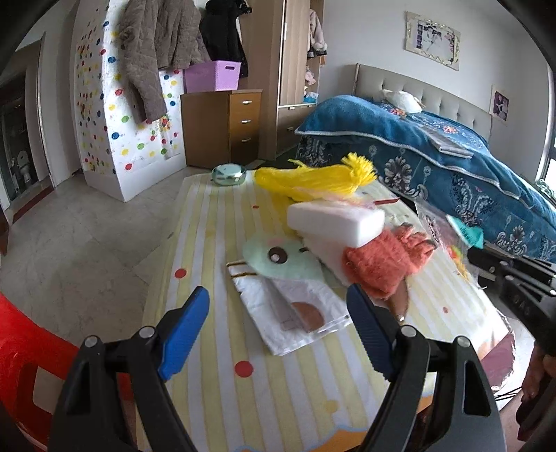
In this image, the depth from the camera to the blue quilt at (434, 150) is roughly 42 centimetres.
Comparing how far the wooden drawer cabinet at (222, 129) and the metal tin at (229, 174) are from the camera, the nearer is the metal tin.
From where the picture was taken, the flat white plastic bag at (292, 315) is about 17 centimetres away.
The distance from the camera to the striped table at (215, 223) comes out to 28 centimetres.
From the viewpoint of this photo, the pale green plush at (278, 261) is 21 centimetres away.
